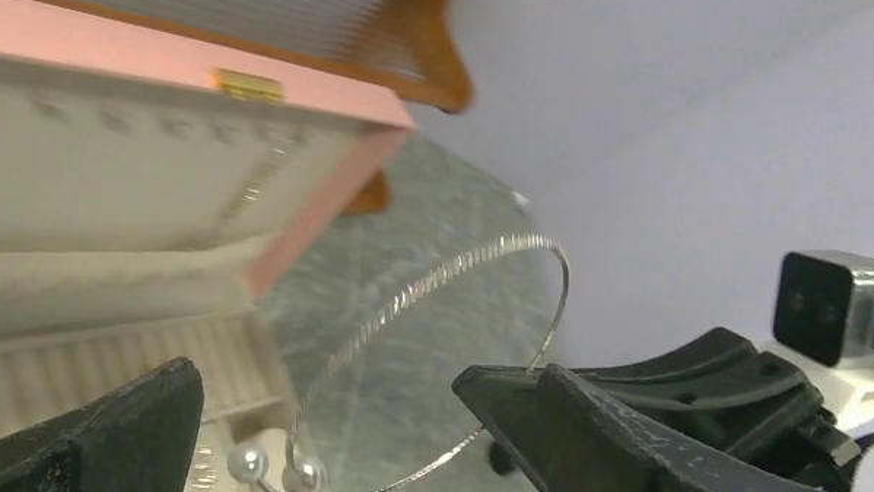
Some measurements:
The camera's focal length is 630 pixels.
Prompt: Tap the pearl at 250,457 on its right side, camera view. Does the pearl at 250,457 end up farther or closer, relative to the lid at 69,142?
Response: Closer.

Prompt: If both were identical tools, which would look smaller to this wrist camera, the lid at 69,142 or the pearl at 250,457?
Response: The pearl.

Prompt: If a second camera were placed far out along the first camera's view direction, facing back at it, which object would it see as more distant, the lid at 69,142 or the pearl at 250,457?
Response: The lid.

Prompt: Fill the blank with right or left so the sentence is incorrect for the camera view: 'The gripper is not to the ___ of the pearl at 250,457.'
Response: Right.

